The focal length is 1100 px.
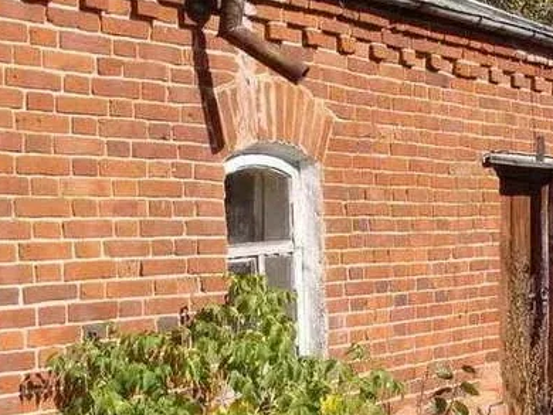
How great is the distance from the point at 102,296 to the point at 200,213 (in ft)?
2.30

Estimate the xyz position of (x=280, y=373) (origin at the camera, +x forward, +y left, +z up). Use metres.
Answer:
(4.59, -0.01, -0.70)

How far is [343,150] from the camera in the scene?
623 cm

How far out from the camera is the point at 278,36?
19.1ft

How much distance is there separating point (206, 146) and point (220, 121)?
15 centimetres

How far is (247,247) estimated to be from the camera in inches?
228

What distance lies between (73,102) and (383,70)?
237cm

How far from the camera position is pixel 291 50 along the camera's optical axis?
19.3 feet

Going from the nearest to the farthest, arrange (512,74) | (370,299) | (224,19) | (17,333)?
(17,333)
(224,19)
(370,299)
(512,74)

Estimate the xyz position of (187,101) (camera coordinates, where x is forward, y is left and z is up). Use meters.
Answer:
(5.28, 0.41, 0.49)

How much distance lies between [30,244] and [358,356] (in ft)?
5.42

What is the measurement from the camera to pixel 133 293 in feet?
16.3

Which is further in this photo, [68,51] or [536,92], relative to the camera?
[536,92]

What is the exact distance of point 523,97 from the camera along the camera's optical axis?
26.0 feet

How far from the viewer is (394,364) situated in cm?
660

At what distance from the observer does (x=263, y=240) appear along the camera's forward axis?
19.6 feet

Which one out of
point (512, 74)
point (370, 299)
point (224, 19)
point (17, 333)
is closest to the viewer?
point (17, 333)

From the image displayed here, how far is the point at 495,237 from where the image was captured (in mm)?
7671

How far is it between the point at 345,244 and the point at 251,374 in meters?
1.74

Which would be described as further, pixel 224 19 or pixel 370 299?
pixel 370 299

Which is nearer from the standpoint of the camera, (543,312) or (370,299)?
(370,299)

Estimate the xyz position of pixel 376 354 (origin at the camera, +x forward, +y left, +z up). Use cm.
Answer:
(645, -59, -87)

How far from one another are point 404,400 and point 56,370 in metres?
2.74
